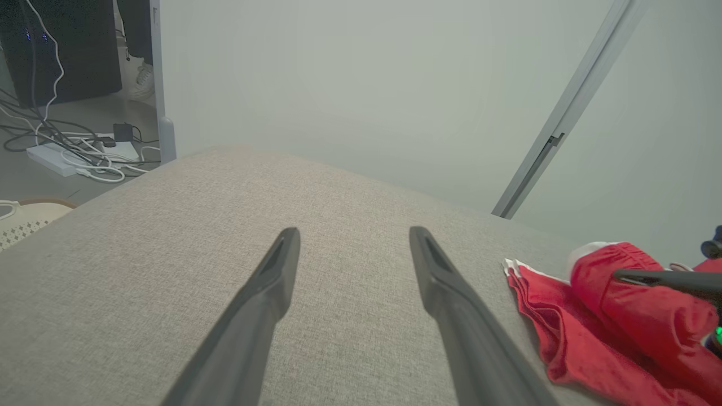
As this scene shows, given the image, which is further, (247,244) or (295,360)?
(247,244)

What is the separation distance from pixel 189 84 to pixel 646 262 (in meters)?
0.878

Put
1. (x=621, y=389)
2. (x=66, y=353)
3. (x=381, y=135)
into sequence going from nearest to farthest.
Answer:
(x=66, y=353) → (x=621, y=389) → (x=381, y=135)

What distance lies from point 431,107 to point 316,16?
32.2cm

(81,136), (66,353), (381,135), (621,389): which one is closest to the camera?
(66,353)

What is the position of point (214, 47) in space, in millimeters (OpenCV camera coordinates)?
(-335, -348, 632)

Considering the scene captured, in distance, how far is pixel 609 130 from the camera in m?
0.651

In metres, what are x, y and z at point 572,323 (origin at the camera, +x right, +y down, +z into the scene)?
(0.172, 0.102, 0.222)

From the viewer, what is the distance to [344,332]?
207 millimetres

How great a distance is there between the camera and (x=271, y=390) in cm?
16.8

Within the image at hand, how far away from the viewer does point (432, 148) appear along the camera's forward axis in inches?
28.02

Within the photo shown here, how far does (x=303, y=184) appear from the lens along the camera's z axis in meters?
0.389

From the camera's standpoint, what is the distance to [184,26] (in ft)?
2.016

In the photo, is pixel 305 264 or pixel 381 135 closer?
pixel 305 264

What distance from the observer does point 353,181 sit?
44.8cm

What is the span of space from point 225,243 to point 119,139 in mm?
1248

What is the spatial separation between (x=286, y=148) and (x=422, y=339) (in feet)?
2.067

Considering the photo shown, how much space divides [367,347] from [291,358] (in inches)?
2.10

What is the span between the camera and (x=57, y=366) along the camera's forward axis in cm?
14.9

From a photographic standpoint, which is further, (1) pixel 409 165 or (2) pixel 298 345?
(1) pixel 409 165

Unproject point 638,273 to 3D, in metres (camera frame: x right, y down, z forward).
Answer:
(0.232, 0.062, 0.223)

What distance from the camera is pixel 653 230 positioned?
0.740 meters

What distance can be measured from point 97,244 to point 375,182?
0.346 metres
